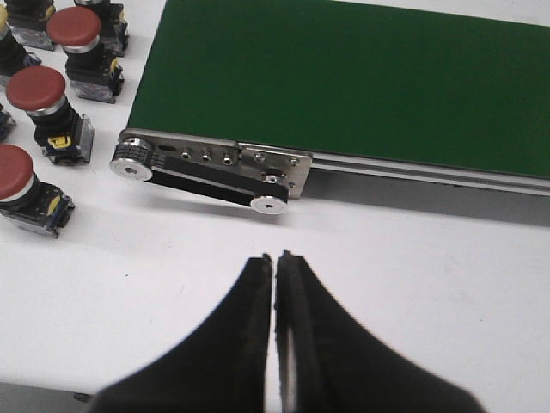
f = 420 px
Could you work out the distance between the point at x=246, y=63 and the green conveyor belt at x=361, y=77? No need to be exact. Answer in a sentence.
Between the point at x=246, y=63 and the green conveyor belt at x=361, y=77, the distance is 9 centimeters.
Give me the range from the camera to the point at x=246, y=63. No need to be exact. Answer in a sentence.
Relative to the camera, the point at x=246, y=63 sits at a depth of 31 centimeters.
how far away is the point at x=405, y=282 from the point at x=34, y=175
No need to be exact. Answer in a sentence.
The actual distance between the point at x=34, y=175 and the point at x=405, y=282 is close to 27 centimeters.
